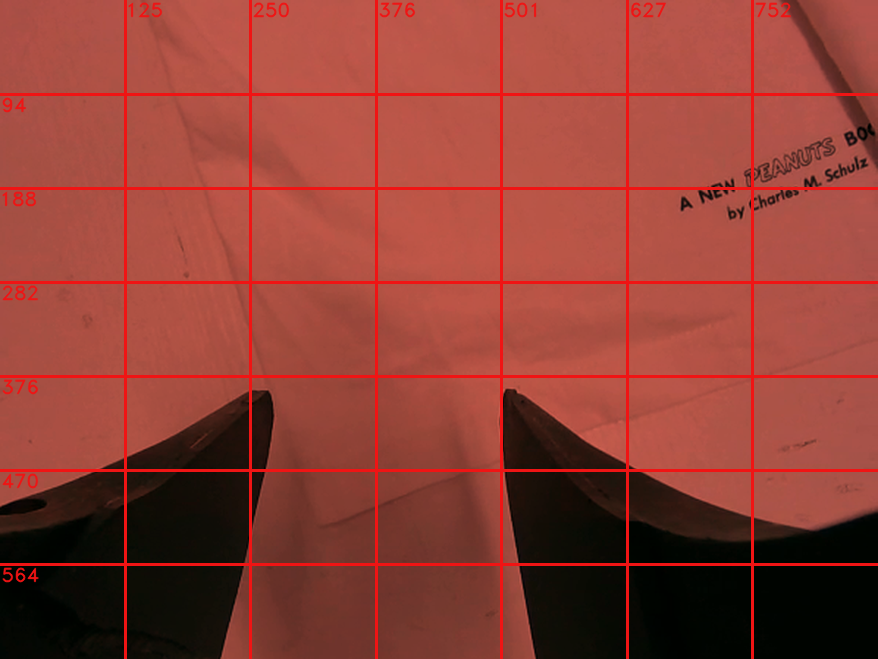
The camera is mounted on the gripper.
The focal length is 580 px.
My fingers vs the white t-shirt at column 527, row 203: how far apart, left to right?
Roughly 54 millimetres right for the white t-shirt at column 527, row 203.
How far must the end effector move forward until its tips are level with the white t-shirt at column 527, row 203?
Something like 109 millimetres.
